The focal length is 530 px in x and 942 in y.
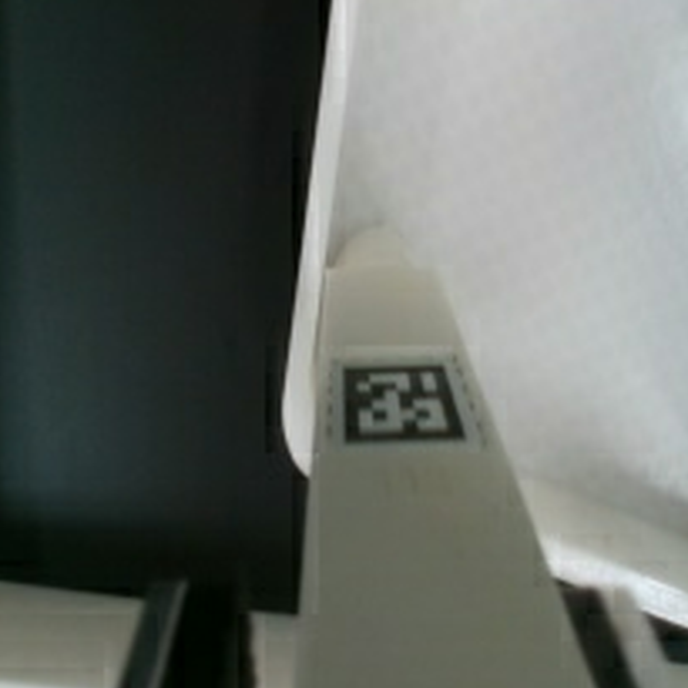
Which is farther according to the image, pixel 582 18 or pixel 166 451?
pixel 166 451

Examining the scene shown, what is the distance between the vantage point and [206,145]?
0.168 metres

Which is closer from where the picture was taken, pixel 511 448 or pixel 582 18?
pixel 582 18

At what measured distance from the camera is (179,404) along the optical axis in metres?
0.184

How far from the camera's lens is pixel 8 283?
0.581ft

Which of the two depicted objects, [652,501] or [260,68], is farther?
[652,501]

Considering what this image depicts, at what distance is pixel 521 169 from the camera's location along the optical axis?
0.168 metres

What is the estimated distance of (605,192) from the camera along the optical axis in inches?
6.65

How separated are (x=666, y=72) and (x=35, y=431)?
0.713 feet

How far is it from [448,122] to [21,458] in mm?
160

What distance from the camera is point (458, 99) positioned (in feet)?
0.539

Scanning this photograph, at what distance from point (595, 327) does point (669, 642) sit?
7.8cm

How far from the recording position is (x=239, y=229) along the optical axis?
0.173 m

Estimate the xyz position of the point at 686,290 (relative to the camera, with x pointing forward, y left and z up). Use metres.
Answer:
(0.174, -0.113, 0.010)

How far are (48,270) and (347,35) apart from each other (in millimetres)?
107

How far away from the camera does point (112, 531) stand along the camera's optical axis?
19.3 centimetres

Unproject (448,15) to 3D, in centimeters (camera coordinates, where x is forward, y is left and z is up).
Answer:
(16.0, -3.1, 5.6)

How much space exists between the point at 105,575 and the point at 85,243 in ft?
0.229

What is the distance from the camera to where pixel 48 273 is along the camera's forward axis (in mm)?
176

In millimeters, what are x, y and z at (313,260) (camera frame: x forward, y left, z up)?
(169, 10, 15)

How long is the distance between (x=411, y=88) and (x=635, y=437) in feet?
0.342
